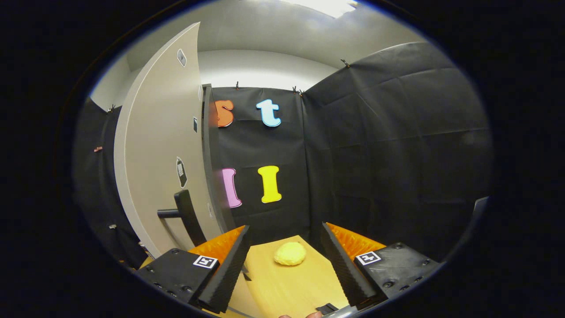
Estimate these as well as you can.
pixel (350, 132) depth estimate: 68.5 centimeters.
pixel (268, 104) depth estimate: 100.4 centimeters.
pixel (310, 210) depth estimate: 108.2 centimeters.
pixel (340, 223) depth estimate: 76.9 centimeters.
